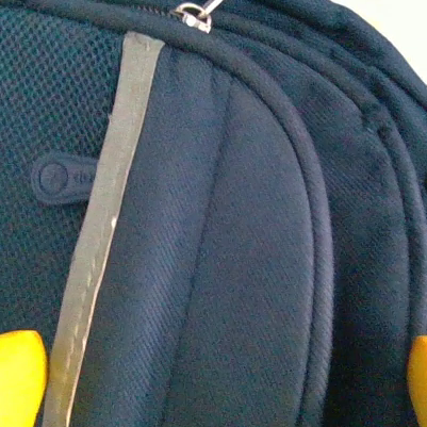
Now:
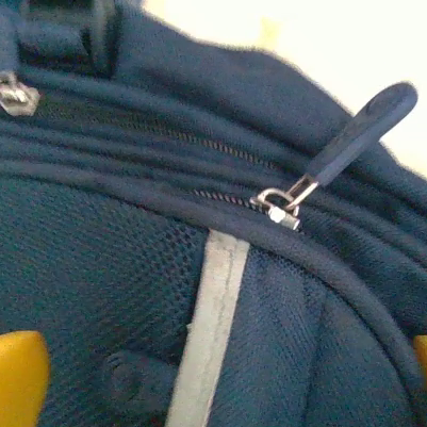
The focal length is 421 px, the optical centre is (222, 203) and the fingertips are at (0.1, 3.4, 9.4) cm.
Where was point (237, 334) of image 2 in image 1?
[151, 117]
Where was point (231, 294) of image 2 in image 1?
[146, 84]
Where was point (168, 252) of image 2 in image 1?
[91, 58]
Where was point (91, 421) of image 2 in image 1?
[24, 214]
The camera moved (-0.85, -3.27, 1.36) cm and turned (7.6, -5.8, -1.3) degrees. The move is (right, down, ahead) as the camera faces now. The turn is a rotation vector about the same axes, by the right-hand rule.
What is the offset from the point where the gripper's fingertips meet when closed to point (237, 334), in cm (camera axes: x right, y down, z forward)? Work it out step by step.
Same point in image 1: (151, 117)
Lens distortion: small
Corrected for the turn = (151, 117) rotated by (-7.6, 5.8, 1.3) degrees = (196, 174)
Parallax in y = 174 - 334 = -160 px
Pixels from centre = 174 - 203 = -29 px
Depth = (focal length * move down - pixels from centre * move ahead) / parallax = (421 * (-3.27) - (-29) * 1.36) / (-160) = (-1376.67 - (-39.44)) / (-160) = -1337.23 / (-160) = 8.4 cm
Right of the camera = (x - centre x) * depth / focal length = (237 - 222) * 8.4 / 421 = 0.3 cm
Down from the camera = (y - centre y) * depth / focal length = (334 - 203) * 8.4 / 421 = 2.6 cm
From the fingertips = (right, down, depth) - fingertips = (0.3, 2.6, 8.4) - (0.1, 3.4, 9.4) = (0.2, -0.8, -1.0) cm
Is that point where the fingertips would close? maybe
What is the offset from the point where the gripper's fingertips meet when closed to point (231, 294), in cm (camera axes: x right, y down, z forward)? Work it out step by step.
Same point in image 1: (146, 84)
Lens distortion: small
Corrected for the turn = (146, 84) rotated by (-7.6, 5.8, 1.3) degrees = (193, 142)
Parallax in y = 142 - 294 = -152 px
Pixels from centre = 142 - 203 = -61 px
Depth = (focal length * move down - pixels from centre * move ahead) / parallax = (421 * (-3.27) - (-61) * 1.36) / (-152) = (-1376.67 - (-82.96)) / (-152) = -1293.71 / (-152) = 8.5 cm
Right of the camera = (x - centre x) * depth / focal length = (231 - 222) * 8.5 / 421 = 0.2 cm
Down from the camera = (y - centre y) * depth / focal length = (294 - 203) * 8.5 / 421 = 1.8 cm
From the fingertips = (right, down, depth) - fingertips = (0.2, 1.8, 8.5) - (0.1, 3.4, 9.4) = (0.1, -1.6, -0.9) cm
Is that point where the fingertips would close? maybe
